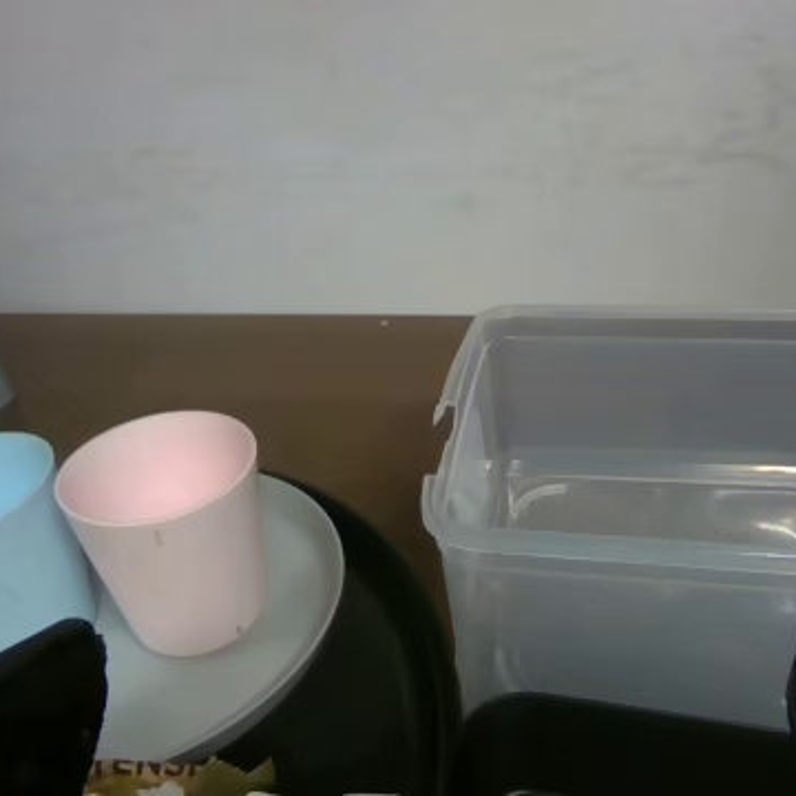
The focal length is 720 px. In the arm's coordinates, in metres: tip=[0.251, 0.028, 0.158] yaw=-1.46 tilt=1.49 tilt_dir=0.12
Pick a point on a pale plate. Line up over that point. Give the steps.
Pale plate: pixel (186, 704)
Going straight down, the gripper lands: below the image
Offset right in the image ≈ -0.113 m
Offset up in the image ≈ 0.123 m
Image right, in the arm's axes = (cos(yaw), sin(yaw)) = (cos(-1.46), sin(-1.46)) = (0.111, -0.994)
Image up, in the arm's axes = (-sin(yaw), cos(yaw)) = (0.994, 0.111)
Move = offset right × image right + offset up × image up = -0.113 × (0.111, -0.994) + 0.123 × (0.994, 0.111) = (0.110, 0.126) m
New position = tip + move = (0.251, 0.028) + (0.110, 0.126) = (0.361, 0.154) m
Length of the move = √(0.110² + 0.126²) = 0.167 m
Lined up already (within 0.02 m)? 0.167 ≥ 0.02, so no
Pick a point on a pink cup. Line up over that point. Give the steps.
Pink cup: pixel (155, 483)
Going straight down, the gripper lands: below the image
Offset right in the image ≈ -0.121 m
Offset up in the image ≈ 0.167 m
Image right, in the arm's axes = (cos(yaw), sin(yaw)) = (cos(-1.46), sin(-1.46)) = (0.111, -0.994)
Image up, in the arm's axes = (-sin(yaw), cos(yaw)) = (0.994, 0.111)
Move = offset right × image right + offset up × image up = -0.121 × (0.111, -0.994) + 0.167 × (0.994, 0.111) = (0.153, 0.139) m
New position = tip + move = (0.251, 0.028) + (0.153, 0.139) = (0.404, 0.167) m
Length of the move = √(0.153² + 0.139²) = 0.207 m
Lined up already (within 0.02 m)? 0.207 ≥ 0.02, so no
